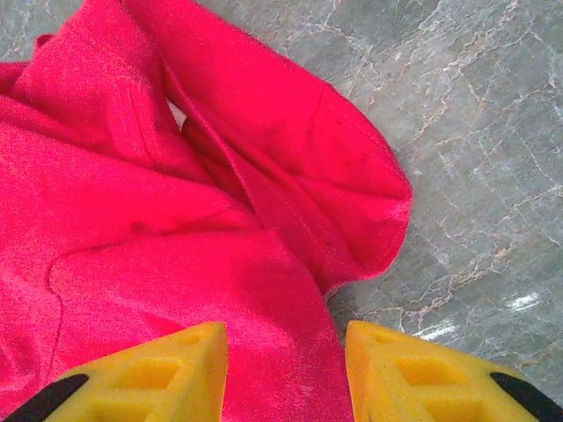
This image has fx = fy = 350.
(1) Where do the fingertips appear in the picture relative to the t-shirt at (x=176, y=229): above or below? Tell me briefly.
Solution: In the picture, the fingertips are below the t-shirt at (x=176, y=229).
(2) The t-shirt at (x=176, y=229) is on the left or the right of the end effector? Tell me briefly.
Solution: Left, that's it.
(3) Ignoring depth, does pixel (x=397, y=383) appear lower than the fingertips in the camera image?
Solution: Yes.
